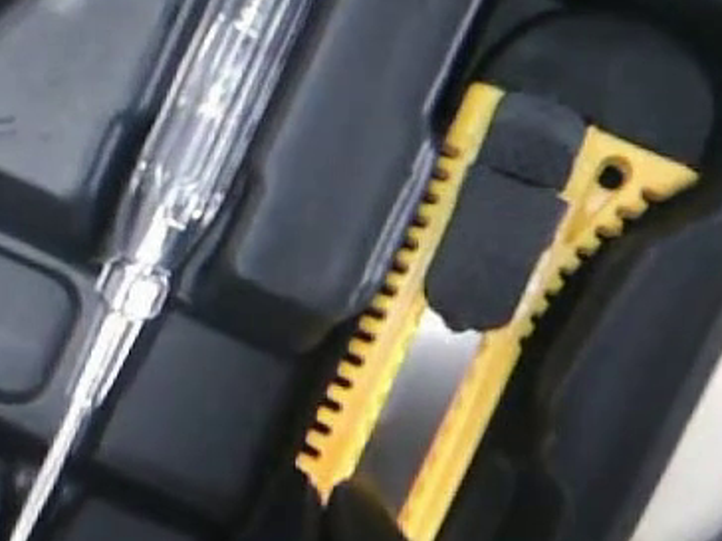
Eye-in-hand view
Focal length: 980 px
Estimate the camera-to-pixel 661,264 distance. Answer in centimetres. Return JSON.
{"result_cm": 15.1}

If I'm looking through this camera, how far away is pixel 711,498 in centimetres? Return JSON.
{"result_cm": 17.5}

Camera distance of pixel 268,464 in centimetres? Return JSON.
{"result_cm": 16.0}

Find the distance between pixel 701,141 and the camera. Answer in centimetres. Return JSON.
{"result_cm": 15.5}

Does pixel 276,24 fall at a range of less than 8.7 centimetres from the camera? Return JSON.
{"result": false}

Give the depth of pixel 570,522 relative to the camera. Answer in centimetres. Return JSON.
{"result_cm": 15.0}

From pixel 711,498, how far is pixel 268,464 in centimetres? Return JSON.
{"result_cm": 7.8}

